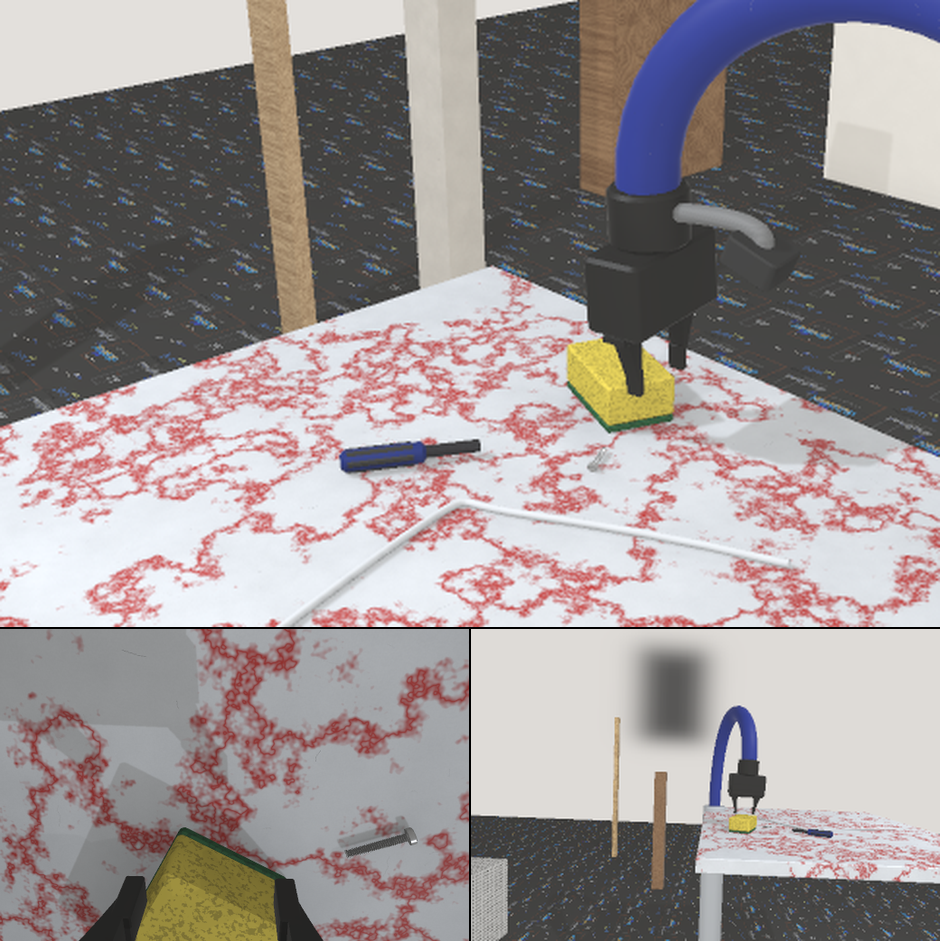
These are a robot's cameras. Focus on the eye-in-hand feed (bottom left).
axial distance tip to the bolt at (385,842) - 3 cm
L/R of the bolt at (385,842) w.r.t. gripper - right
